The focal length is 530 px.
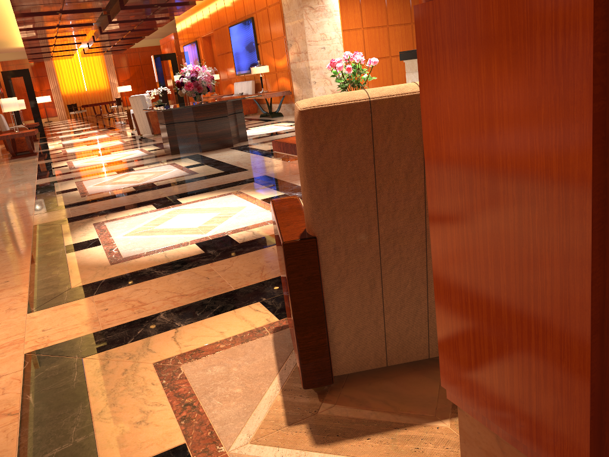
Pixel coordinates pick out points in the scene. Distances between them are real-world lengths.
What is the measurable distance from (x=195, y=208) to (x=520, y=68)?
13.3 feet

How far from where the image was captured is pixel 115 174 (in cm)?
723

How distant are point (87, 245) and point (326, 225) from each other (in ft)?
9.53

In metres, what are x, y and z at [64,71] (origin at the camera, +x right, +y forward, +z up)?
(-14.43, 31.68, 8.15)

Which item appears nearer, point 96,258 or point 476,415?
point 476,415

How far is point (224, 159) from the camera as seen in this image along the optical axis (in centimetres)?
720

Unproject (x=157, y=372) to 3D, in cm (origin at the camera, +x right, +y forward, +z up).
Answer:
(-56, 202, -63)

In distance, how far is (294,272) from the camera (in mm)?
1567

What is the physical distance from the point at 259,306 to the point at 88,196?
4040 millimetres

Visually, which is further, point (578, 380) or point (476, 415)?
point (476, 415)

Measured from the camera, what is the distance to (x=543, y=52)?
2.30ft

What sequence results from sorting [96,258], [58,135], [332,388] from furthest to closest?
[58,135] > [96,258] > [332,388]

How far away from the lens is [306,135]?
1.43 m

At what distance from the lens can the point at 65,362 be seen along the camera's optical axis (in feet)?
7.18

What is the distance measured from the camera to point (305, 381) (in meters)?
1.70

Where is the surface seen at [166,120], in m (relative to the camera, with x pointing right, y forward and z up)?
(-2.17, 8.31, 1.37)

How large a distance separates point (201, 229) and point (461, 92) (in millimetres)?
3250

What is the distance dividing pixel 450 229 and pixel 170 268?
2.48 metres

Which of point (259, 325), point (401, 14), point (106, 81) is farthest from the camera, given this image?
point (106, 81)

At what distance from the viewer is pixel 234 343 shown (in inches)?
85.0

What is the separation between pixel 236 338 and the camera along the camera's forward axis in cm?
220

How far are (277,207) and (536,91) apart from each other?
1.19 metres

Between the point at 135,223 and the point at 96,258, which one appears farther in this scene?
the point at 135,223
